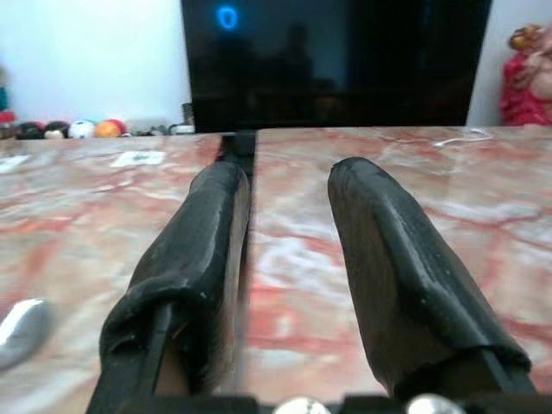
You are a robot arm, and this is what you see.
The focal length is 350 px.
Prompt: distance from camera to the surface at [87, 308]? Tell me briefly.
Response: Looks like 12.1 inches.

Prompt: What's the depth of the surface at [470, 166] in this frame? Tell me briefly.
Response: Estimated at 24.1 inches.

Prompt: In the actual world, the surface at [87, 308] is how far from the surface at [128, 177]? Tell me briefly.
Response: It's about 13.8 inches.

Prompt: please estimate depth for the surface at [215, 192]
Tell me briefly.
Response: Looks like 2.9 inches.

Prompt: What's the camera depth reading for the surface at [12, 377]? Tell me briefly.
Response: Close to 9.7 inches.

Prompt: Which is the closer of the two, the surface at [520, 331] or the surface at [128, 177]? Tell me briefly.
Response: I'd say the surface at [520, 331].

